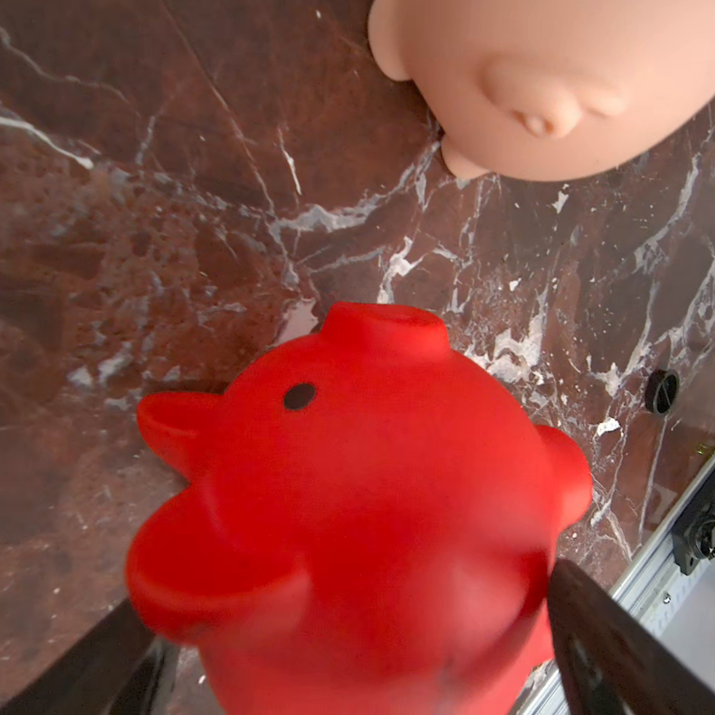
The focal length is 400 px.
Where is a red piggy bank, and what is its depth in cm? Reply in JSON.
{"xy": [345, 559], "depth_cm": 7.0}
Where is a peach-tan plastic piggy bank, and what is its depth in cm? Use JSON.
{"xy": [556, 85], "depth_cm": 9.6}
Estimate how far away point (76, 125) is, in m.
0.111
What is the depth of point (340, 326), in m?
0.097
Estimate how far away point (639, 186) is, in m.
0.246
